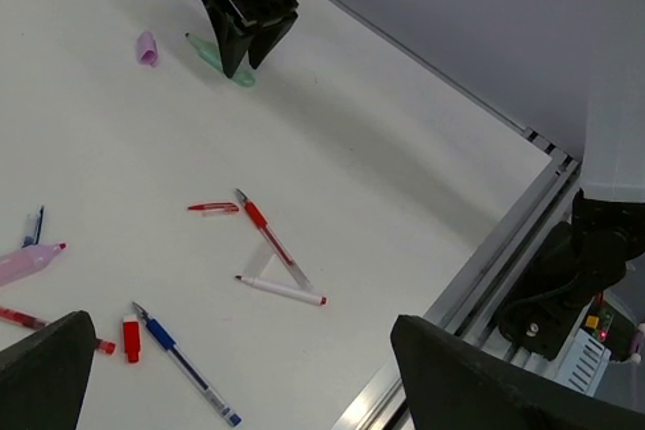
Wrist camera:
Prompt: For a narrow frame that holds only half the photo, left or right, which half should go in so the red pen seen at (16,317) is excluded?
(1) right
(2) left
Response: 1

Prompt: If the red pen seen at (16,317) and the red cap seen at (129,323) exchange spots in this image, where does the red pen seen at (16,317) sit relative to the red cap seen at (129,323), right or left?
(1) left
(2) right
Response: 2

